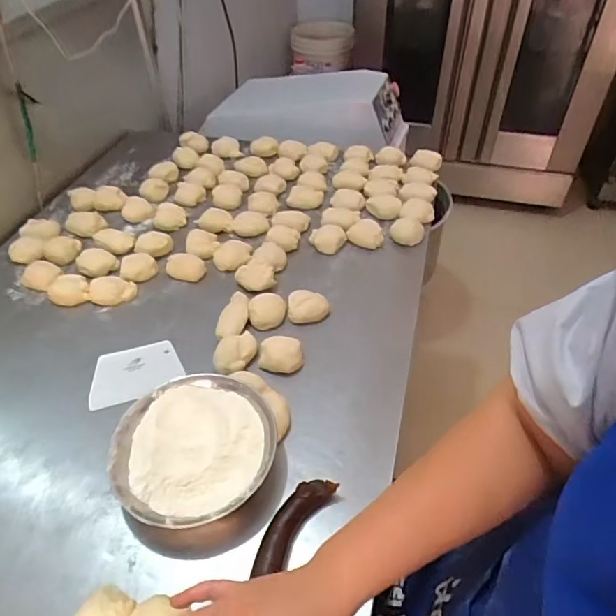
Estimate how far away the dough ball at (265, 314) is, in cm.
76.0
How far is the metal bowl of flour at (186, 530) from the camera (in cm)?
57.7
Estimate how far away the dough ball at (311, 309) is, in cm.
76.3
